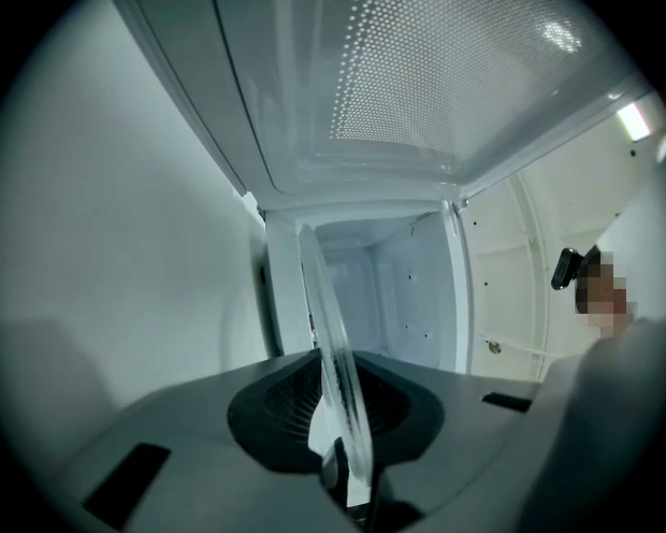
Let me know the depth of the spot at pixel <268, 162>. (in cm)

Depth: 8.1 centimetres.

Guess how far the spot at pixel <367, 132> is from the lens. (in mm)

I'd say 79 millimetres.

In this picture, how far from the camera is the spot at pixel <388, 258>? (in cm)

34.7 centimetres or so.

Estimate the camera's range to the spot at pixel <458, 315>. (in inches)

Around 6.6 inches.

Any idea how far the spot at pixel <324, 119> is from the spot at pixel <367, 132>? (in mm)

I get 28 millimetres.

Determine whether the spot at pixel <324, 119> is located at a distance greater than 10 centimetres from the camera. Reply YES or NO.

NO

